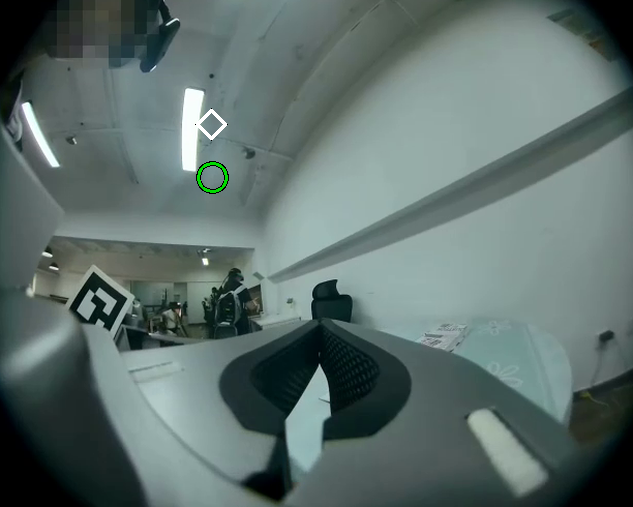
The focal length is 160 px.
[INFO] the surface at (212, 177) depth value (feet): 7.6
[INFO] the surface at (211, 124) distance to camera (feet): 4.3
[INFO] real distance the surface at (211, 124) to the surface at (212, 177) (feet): 3.8
